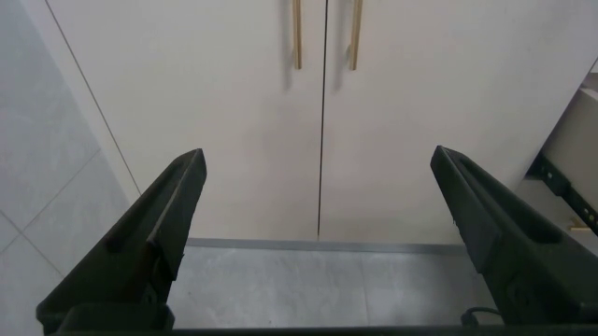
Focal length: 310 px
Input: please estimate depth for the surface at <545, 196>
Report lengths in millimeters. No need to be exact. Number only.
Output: 623
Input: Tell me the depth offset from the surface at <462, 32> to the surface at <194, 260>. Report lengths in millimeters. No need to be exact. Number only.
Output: 422
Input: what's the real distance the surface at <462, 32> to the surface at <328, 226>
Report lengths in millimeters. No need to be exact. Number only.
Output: 475
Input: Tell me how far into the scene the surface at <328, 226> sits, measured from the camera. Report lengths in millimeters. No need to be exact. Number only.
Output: 737
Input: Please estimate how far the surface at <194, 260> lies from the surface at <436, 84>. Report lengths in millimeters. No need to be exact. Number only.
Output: 735
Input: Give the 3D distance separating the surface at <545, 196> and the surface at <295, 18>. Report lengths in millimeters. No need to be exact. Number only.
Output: 609
